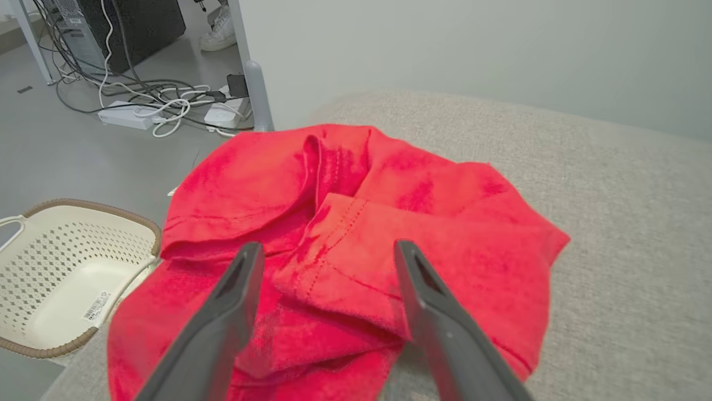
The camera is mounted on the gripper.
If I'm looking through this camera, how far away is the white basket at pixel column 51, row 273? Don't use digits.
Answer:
fifty-four centimetres
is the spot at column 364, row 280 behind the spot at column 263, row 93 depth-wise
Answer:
no
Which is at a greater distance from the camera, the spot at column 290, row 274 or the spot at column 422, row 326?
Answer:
the spot at column 290, row 274
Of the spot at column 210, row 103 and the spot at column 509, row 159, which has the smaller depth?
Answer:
the spot at column 509, row 159
